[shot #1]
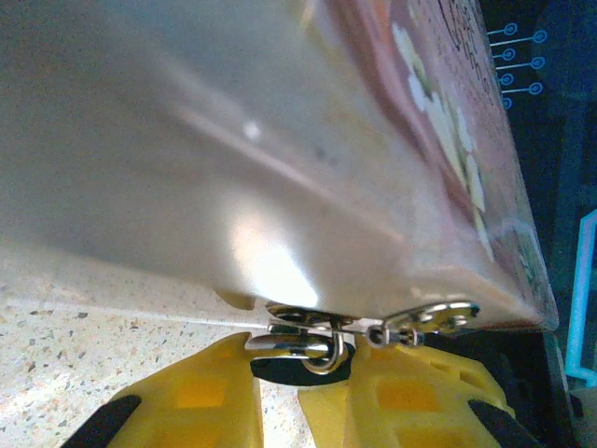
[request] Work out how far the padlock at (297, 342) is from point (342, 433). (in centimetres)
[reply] 5.5
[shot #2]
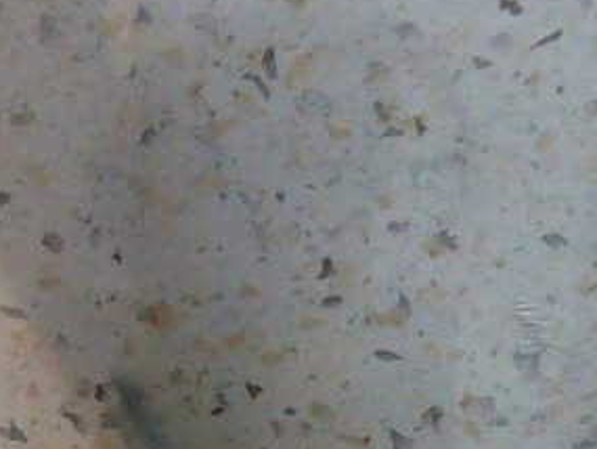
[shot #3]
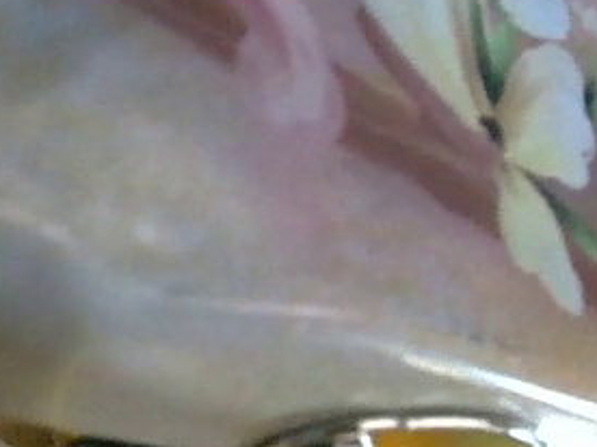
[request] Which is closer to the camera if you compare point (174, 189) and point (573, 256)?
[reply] point (174, 189)
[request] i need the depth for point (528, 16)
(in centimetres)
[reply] 7.0
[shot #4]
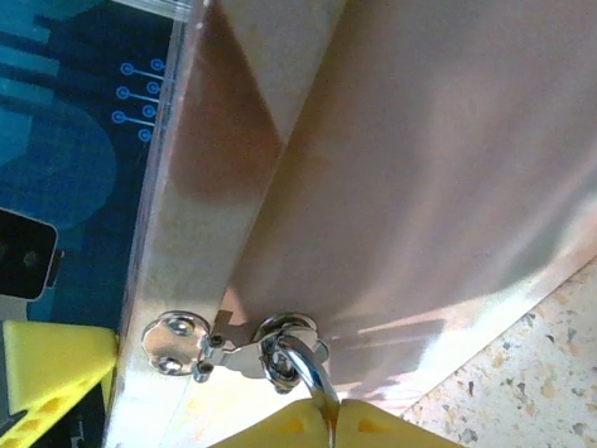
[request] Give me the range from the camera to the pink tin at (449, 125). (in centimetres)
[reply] 6.7
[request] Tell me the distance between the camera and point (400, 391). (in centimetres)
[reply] 13.7
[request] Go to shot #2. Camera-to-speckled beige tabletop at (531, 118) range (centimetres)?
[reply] 8.8
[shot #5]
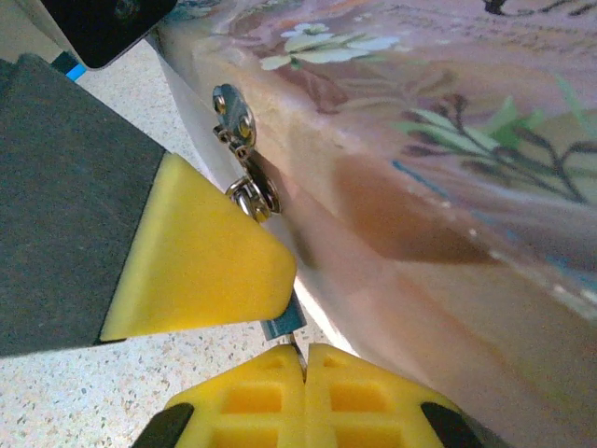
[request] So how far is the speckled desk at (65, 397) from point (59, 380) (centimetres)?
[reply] 1.5
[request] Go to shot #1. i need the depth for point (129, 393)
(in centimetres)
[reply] 6.4
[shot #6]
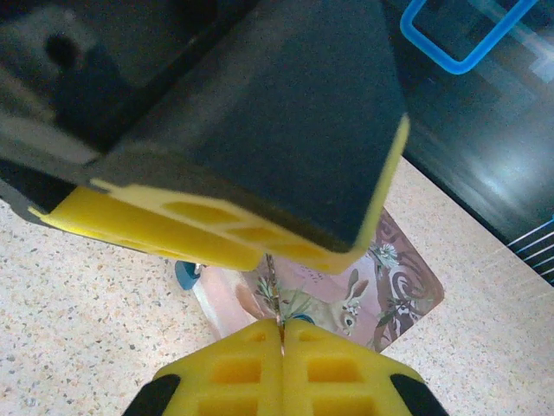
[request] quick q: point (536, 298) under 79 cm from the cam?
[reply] yes
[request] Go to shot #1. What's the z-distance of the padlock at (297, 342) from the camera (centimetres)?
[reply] 7.7
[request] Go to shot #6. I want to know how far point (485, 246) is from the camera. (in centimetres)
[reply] 54.4
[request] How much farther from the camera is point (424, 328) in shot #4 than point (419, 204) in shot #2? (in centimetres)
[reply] 2.1
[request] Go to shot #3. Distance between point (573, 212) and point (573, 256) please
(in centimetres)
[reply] 0.4
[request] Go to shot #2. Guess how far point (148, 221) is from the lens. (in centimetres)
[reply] 8.7
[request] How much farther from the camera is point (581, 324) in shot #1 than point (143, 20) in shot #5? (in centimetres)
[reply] 42.9
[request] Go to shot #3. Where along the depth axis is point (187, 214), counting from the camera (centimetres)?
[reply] 4.0
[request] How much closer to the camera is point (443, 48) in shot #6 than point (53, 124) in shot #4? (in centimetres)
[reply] 19.3
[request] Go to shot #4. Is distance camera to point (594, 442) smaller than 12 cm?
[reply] yes
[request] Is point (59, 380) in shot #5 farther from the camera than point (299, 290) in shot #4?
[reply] yes
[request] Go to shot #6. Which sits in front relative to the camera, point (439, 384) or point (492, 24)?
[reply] point (439, 384)
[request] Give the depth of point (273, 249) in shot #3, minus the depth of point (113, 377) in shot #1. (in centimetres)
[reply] -11.1
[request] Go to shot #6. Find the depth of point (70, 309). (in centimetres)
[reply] 24.1
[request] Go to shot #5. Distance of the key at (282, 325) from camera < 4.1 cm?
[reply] no
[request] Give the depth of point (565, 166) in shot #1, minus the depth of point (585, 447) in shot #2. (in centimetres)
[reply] 44.3
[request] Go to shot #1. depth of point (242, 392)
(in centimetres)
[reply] 6.4
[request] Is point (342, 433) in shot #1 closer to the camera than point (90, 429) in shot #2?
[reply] no
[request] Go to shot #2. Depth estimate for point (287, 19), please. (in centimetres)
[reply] 8.6
